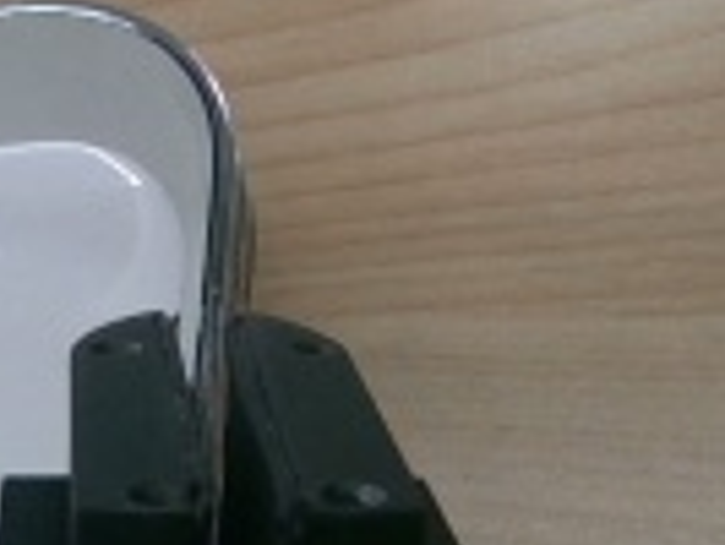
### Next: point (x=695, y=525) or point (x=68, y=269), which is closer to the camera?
Point (x=695, y=525).

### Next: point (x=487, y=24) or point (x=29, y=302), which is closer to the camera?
Point (x=29, y=302).

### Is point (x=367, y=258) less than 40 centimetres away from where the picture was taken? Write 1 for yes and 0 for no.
1

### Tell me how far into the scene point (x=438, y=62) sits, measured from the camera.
17.3 centimetres.

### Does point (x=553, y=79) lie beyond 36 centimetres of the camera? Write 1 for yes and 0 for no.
0

